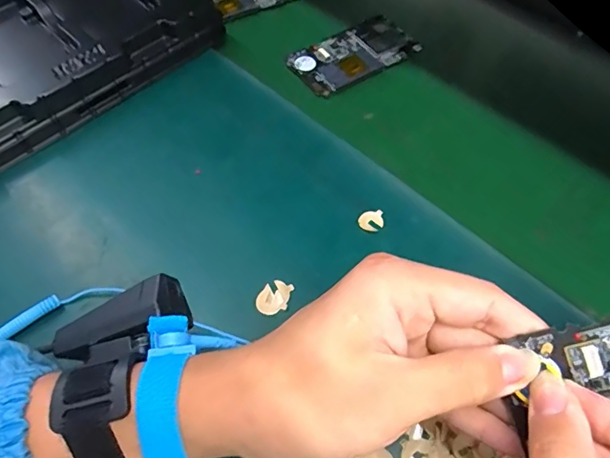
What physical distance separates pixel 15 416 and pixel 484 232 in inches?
12.06

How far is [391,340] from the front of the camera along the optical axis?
194 mm

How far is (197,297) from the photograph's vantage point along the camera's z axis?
33.4cm

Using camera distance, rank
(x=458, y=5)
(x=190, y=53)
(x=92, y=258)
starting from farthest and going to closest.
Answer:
(x=458, y=5) > (x=190, y=53) > (x=92, y=258)

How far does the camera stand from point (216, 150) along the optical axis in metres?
0.387

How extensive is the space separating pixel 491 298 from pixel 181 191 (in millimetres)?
250

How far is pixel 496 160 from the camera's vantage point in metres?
0.389

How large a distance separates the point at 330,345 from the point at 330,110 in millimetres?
271

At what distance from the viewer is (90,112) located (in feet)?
1.322

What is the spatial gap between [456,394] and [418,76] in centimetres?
33.6

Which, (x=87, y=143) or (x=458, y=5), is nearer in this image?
(x=87, y=143)

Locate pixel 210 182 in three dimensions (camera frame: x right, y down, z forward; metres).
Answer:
(-0.074, -0.037, 0.374)

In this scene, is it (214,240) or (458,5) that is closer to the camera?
(214,240)

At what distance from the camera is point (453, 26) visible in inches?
29.73

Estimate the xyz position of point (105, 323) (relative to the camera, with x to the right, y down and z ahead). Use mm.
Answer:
(-106, 50, 252)

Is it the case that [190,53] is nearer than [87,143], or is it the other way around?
[87,143]

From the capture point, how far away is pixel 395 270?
7.82 inches

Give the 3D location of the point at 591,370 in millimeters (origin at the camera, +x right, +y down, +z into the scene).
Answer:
(120, 59, 200)

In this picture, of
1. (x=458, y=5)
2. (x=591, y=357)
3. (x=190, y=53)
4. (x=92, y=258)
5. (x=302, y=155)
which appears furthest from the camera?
(x=458, y=5)

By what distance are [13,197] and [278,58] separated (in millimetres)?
259

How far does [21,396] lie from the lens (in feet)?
0.702

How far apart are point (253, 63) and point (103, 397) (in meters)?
0.333

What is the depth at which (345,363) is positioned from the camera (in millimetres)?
186
